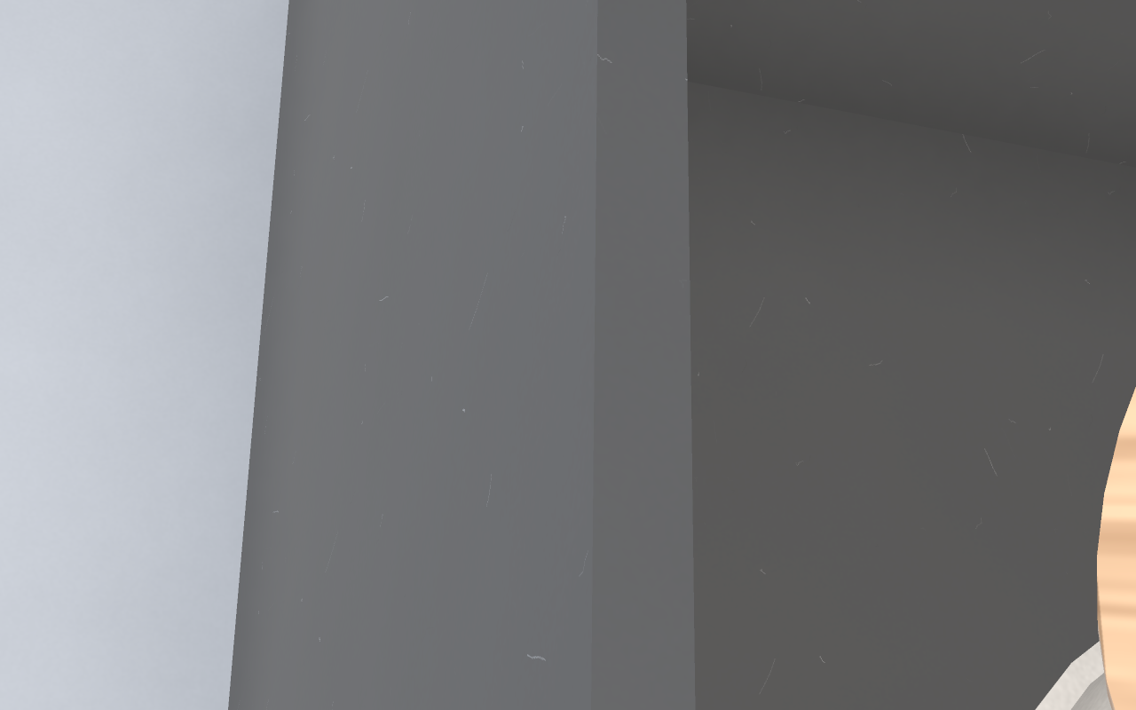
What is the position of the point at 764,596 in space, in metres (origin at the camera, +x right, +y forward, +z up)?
(0.031, 0.354, -0.038)

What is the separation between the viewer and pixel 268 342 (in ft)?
1.117

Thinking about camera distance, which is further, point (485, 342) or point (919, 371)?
point (919, 371)

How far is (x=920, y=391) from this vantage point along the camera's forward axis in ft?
1.247

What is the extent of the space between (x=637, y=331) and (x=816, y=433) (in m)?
0.205

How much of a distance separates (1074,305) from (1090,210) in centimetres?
2.1

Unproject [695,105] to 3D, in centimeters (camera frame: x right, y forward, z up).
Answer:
(2.2, 39.2, 4.3)

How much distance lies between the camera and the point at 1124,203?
0.412m

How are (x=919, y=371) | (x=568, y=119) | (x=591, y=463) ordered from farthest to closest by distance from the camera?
(x=919, y=371)
(x=568, y=119)
(x=591, y=463)

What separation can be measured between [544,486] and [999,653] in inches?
8.04

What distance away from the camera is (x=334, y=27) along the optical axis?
1.060ft

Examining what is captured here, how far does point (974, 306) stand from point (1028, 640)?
0.061 m

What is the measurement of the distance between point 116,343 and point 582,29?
0.175 metres

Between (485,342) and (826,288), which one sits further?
(826,288)

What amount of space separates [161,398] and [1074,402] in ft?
0.512

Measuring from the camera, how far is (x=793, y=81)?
39.4cm

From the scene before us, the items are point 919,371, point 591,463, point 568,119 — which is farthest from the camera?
point 919,371

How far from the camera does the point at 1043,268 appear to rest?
400 millimetres

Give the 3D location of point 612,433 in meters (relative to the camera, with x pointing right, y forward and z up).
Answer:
(0.003, 0.164, -0.006)

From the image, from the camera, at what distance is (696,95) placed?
39.3 cm

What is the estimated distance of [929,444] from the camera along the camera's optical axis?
1.234ft

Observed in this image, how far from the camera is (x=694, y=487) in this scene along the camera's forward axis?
1.177 feet
